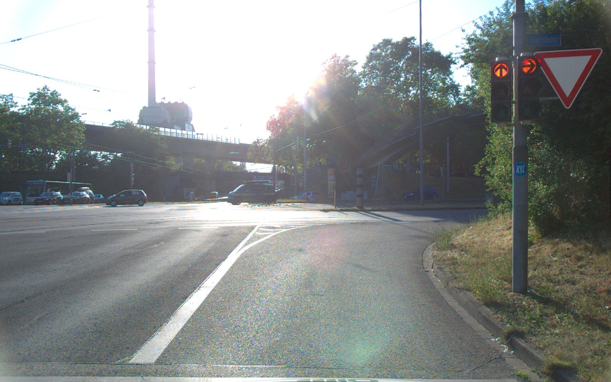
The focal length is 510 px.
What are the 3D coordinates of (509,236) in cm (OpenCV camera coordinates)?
(465, 110, 1203)

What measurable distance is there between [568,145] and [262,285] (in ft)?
19.7

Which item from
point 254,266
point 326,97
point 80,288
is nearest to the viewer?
point 80,288

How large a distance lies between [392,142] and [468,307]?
5302 cm

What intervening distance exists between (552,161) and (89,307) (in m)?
8.52

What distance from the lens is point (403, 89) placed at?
73.6 m

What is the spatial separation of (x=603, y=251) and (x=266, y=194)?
138 ft

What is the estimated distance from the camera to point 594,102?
333 inches

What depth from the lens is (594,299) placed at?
6334mm

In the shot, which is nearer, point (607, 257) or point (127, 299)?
point (127, 299)

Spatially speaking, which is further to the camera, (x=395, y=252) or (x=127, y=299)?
(x=395, y=252)

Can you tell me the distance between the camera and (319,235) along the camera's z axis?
16300mm

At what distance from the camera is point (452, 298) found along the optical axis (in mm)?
7364

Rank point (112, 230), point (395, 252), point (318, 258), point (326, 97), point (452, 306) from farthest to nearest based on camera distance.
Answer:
point (326, 97), point (112, 230), point (395, 252), point (318, 258), point (452, 306)

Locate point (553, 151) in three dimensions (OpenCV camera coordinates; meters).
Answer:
(5.39, -0.76, 11.40)

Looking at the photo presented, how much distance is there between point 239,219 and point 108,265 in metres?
13.1

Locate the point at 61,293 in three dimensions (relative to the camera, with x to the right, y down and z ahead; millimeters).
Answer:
(-3596, 1449, 7422)

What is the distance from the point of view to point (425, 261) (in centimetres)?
1100

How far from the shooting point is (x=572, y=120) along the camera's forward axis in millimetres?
9859

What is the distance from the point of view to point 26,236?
52.1 ft

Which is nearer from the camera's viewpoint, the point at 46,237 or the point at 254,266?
the point at 254,266

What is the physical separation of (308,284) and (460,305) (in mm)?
2377

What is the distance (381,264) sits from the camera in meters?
10.5
